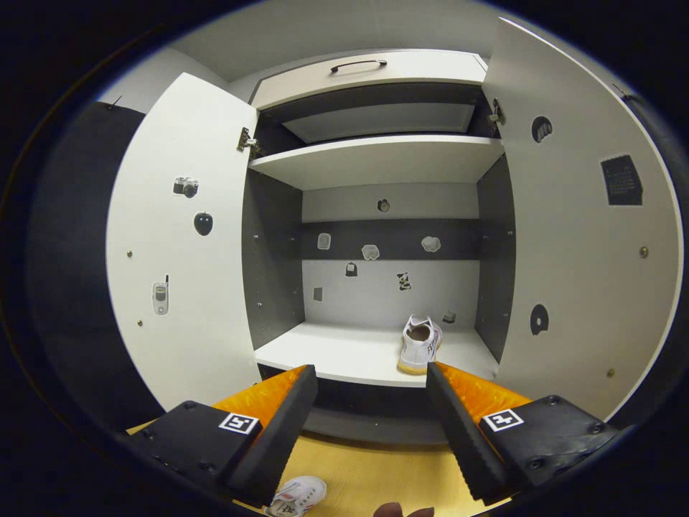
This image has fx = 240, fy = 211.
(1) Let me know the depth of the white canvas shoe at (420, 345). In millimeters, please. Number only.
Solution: 362
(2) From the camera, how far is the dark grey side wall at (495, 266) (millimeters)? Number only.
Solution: 391
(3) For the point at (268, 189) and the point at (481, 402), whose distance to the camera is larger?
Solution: point at (268, 189)
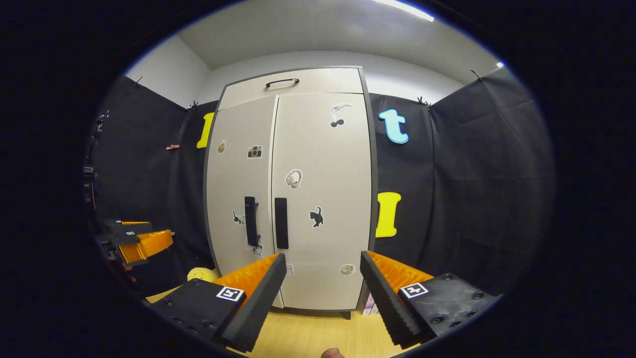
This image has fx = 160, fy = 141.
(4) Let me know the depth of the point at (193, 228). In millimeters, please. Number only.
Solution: 864
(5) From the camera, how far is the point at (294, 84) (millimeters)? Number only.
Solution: 430
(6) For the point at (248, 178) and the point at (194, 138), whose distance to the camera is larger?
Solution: point at (194, 138)
